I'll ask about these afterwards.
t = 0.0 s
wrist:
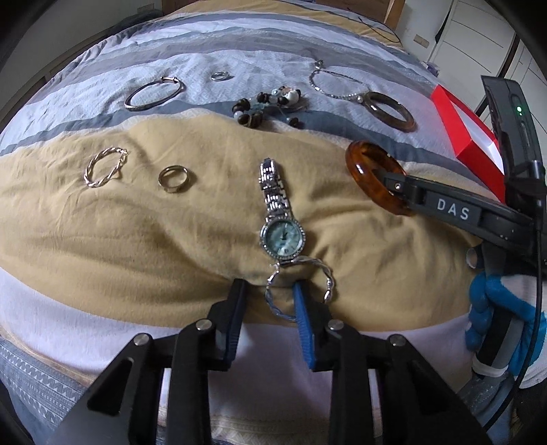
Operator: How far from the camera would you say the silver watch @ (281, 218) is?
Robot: around 10.5 cm
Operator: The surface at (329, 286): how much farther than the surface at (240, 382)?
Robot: around 2.2 cm
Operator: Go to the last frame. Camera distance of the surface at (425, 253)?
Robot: around 11.3 cm
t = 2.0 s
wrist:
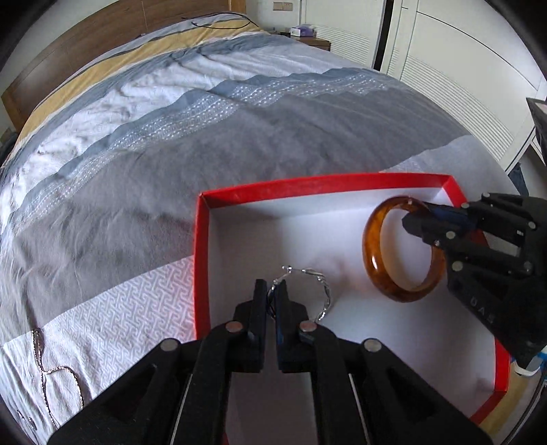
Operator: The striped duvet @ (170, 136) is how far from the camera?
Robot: around 20.0 cm
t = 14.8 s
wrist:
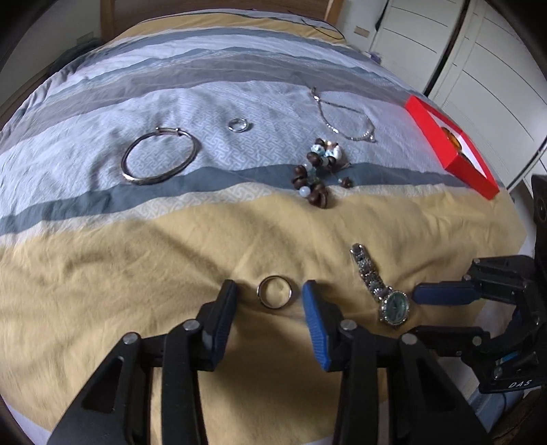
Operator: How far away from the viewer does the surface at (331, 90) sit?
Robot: around 27.6 cm
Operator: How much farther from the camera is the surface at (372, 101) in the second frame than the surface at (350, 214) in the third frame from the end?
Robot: 12.9 cm
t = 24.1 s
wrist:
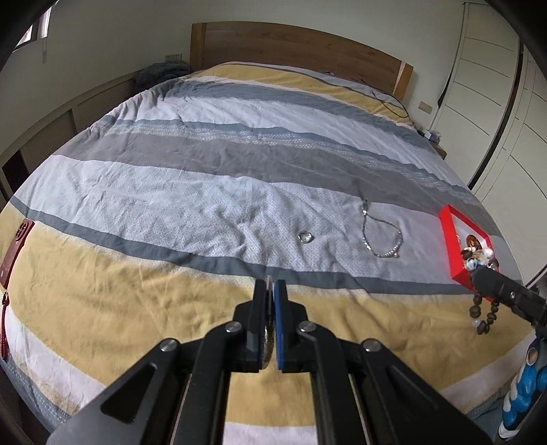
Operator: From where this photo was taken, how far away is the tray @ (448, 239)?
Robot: around 33.4 cm
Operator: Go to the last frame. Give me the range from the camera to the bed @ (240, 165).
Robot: around 40.0 cm
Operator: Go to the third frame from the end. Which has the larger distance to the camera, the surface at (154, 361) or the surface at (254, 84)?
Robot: the surface at (254, 84)
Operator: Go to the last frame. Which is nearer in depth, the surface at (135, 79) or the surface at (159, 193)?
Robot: the surface at (159, 193)
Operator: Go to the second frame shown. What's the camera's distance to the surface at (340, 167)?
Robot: around 16.3 cm
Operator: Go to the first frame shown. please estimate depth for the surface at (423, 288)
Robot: around 10.2 cm
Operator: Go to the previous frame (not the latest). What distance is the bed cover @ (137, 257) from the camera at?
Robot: around 10.6 cm
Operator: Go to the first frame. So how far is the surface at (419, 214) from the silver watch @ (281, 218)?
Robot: around 10.8 cm
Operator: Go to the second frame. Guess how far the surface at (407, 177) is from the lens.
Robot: around 11.9 cm
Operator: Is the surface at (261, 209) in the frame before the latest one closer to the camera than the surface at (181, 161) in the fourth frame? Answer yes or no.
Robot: yes
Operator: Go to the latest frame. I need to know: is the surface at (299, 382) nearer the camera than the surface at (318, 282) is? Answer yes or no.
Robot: yes
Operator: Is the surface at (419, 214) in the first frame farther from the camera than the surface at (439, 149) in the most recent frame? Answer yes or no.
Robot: no
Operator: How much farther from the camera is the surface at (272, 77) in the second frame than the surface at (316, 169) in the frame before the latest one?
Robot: 11.6 cm
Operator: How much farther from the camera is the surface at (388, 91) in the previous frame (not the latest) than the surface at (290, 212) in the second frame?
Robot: 23.0 cm
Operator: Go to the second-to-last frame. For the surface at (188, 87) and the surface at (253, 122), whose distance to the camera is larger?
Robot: the surface at (188, 87)
